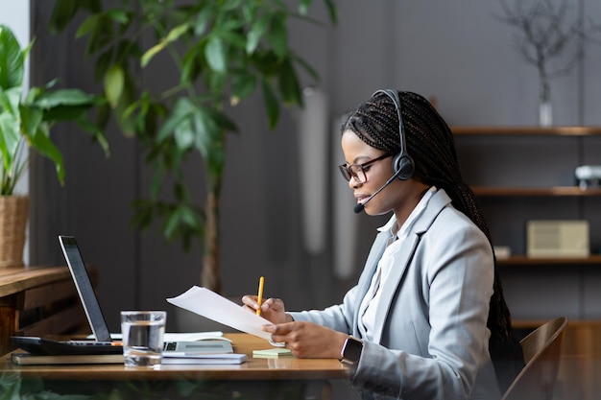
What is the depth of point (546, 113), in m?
5.004
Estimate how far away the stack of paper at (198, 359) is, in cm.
164.7
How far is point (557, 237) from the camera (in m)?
4.875
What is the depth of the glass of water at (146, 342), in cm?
158.6
